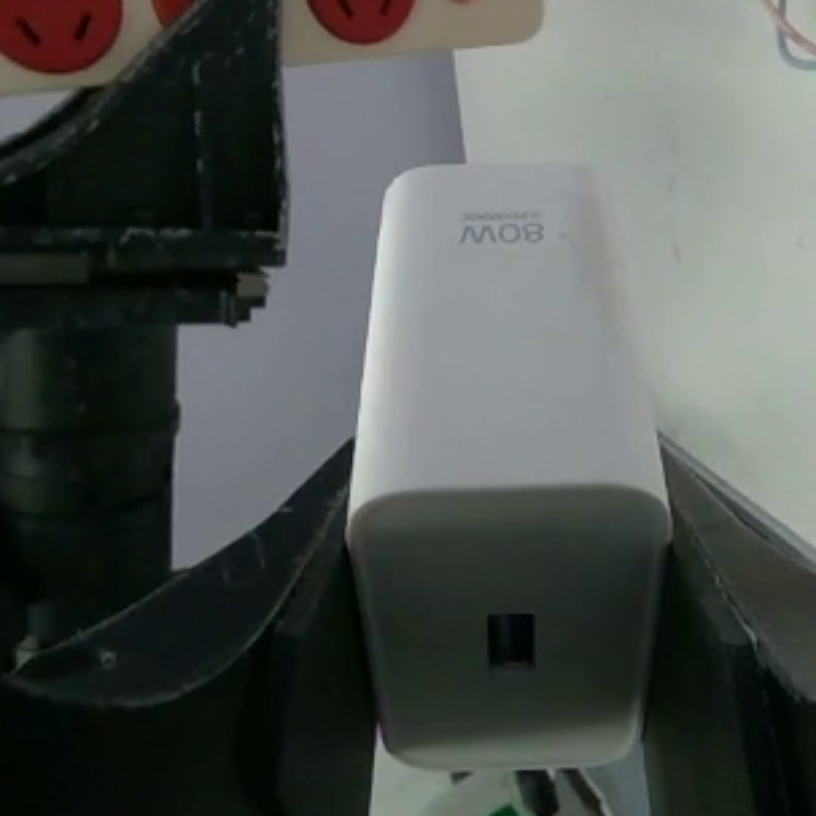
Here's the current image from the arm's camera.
the white charger block, width
[inches] Number only.
Answer: 1.2
What is the length of the white charger block at its widest or tallest, whichever is longer in inches? Number only.
Answer: 2.9
